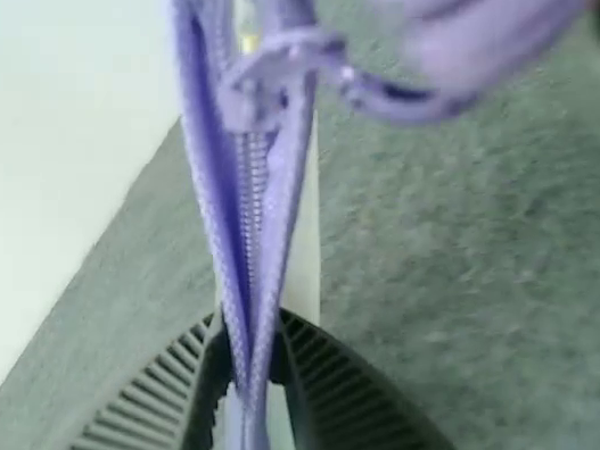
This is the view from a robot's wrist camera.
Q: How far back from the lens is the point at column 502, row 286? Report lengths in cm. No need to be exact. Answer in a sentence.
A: Looking through the camera, the point at column 502, row 286 is about 26 centimetres away.
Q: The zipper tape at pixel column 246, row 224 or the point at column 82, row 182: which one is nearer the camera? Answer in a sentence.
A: Of the zipper tape at pixel column 246, row 224 and the point at column 82, row 182, the lower depth value goes to the zipper tape at pixel column 246, row 224.
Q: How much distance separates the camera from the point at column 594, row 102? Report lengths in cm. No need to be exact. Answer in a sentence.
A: The point at column 594, row 102 has a depth from the camera of 30 centimetres.
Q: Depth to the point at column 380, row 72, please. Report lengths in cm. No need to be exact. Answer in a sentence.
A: Relative to the camera, the point at column 380, row 72 sits at a depth of 44 centimetres.
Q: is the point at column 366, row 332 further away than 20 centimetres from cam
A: Yes
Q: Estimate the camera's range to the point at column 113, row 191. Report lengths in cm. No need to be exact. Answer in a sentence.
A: The distance between the lens and the point at column 113, row 191 is 55 centimetres.
